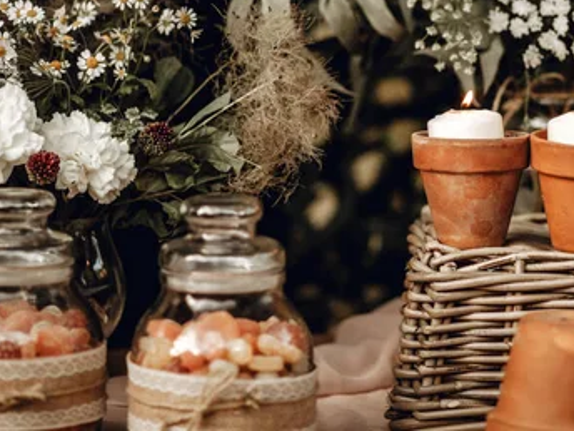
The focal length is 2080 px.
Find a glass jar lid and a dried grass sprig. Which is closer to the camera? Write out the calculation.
Glass jar lid: at (222, 248), depth ≈ 127.3 cm
Dried grass sprig: at (276, 101), depth ≈ 141.8 cm
Depths: 127.3 < 141.8
Closer to the camera: glass jar lid
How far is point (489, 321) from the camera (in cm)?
133.0
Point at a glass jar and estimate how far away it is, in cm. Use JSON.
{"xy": [224, 299], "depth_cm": 126.5}
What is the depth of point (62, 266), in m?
1.276
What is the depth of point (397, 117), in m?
1.773
